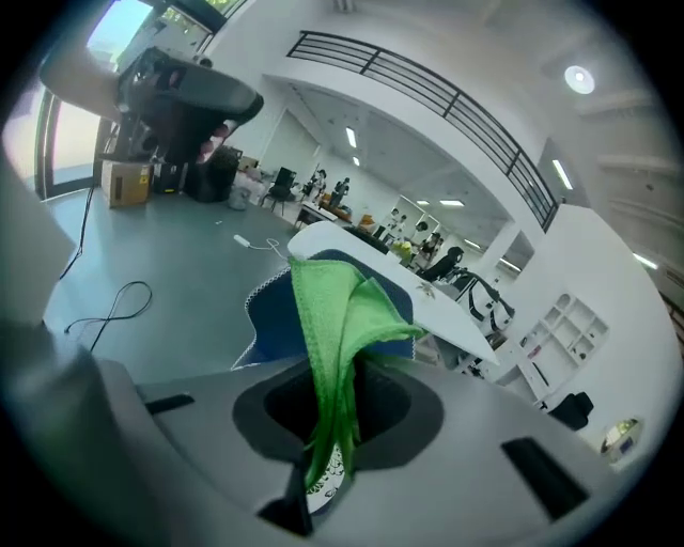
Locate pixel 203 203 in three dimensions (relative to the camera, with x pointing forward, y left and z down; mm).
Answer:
(1806, 2048, -996)

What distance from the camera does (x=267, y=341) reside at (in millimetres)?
412

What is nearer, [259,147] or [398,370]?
[398,370]

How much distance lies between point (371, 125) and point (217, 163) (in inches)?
117.07

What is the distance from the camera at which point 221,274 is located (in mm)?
1113

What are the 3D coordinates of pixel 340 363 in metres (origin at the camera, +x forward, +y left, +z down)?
(0.078, 0.002, 0.049)

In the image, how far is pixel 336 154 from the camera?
18.389ft

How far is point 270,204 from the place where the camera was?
12.764 ft

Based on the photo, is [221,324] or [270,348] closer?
[270,348]

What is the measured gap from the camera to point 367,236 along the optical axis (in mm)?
1007

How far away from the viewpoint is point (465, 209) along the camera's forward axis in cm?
369.5

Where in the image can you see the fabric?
(332,311)

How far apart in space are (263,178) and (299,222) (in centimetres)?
176.6

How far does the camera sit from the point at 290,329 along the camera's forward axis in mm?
382

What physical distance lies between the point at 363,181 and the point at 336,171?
1200mm

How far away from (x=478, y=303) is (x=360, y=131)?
4.32m

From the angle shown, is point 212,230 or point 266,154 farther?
point 266,154

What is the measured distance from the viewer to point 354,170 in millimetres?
5812
